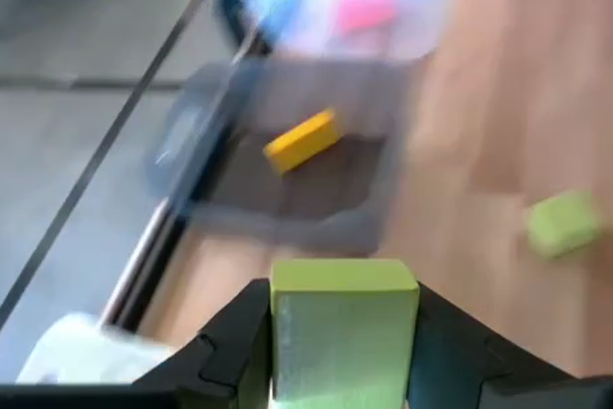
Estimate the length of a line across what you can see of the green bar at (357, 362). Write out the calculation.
Real size: about 2.8 cm
Edge pixels: (272, 359), (408, 365)
Size in pixels = sqrt((408 - 272)^2 + (365 - 359)^2) = 136 px
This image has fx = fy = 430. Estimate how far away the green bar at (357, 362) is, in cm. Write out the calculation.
Depth = focal length * real size / size in pixels = 430 * 2.8 / 136 = 8.9 cm
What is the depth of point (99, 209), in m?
1.913
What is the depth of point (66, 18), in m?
3.049
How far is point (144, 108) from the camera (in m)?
2.212
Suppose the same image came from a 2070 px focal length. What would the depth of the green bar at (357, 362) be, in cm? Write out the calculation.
Depth = focal length * real size / size in pixels = 2070 * 2.8 / 136 = 42.6 cm
